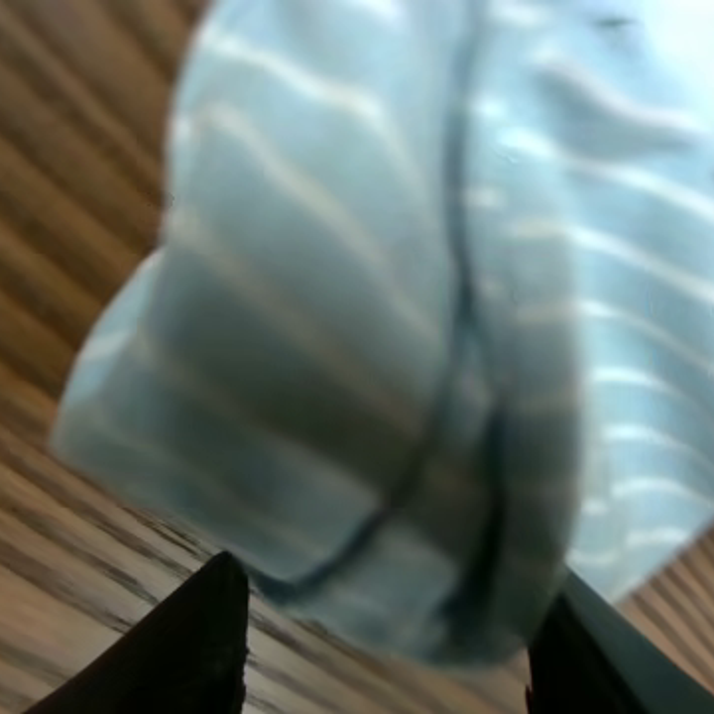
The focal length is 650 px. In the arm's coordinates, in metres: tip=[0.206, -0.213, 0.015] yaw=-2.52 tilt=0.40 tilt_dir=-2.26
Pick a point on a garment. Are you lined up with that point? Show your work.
Garment: at (542, 211)
Going straight down, the gripper lands at: (328, 490)
Gap right in the image ~ 0.018 m
Gap up in the image ~ 0.055 m
Image right, in the arm's axes = (cos(yaw), sin(yaw)) = (cos(-2.52), sin(-2.52)) = (-0.813, -0.582)
Image up, in the arm's axes = (-sin(yaw), cos(yaw)) = (0.582, -0.813)
Move = gap right * image right + gap up * image up = 0.018 * (-0.813, -0.582) + 0.055 * (0.582, -0.813) = (0.017, -0.055) m
Target = tip + move = (0.206, -0.213) + (0.017, -0.055) = (0.223, -0.268) m
Distance to move = sqrt(0.017**2 + (-0.055)**2) = 0.058 m
Lined up (within 0.02 m)? 0.058 >= 0.02, so no
